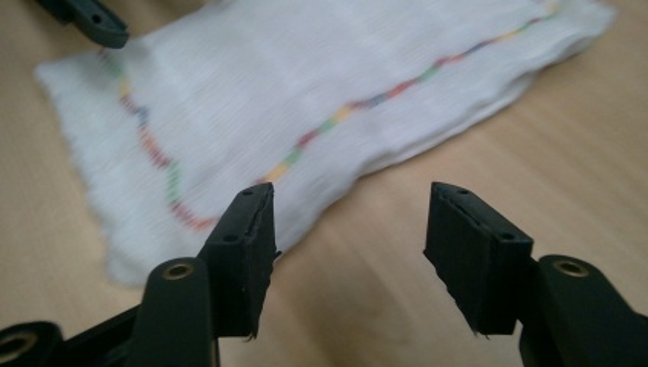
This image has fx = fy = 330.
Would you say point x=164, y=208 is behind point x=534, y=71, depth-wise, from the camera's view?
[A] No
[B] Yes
A
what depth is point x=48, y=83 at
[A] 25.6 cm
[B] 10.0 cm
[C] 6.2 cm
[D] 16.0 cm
D
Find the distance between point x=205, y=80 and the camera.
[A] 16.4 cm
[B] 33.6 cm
A
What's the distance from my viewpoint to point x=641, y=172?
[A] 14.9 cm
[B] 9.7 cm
A
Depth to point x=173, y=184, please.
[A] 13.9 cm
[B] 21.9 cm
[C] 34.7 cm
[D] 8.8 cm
A
